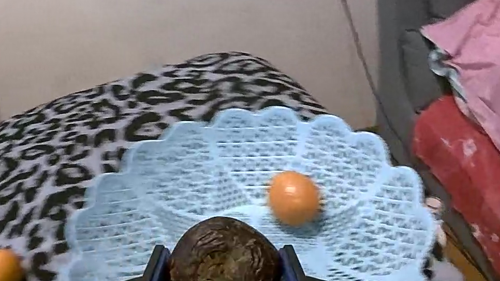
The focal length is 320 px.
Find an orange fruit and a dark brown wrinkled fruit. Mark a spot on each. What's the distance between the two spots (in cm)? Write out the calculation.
Orange fruit: pixel (293, 196), depth ≈ 20.9 cm
Dark brown wrinkled fruit: pixel (223, 271), depth ≈ 10.3 cm
Offset across the image ≈ 5.1 cm
Depth offset = 20.9 − 10.3 = 10.6 cm
Total distance = √(offset across the image² + depth offset²) = √(5.1² + 10.6²) = 11.8 cm
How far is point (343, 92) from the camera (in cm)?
129.8
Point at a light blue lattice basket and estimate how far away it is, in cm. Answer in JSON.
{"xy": [370, 276], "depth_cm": 16.4}
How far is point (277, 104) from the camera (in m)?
0.362
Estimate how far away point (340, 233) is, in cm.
20.6
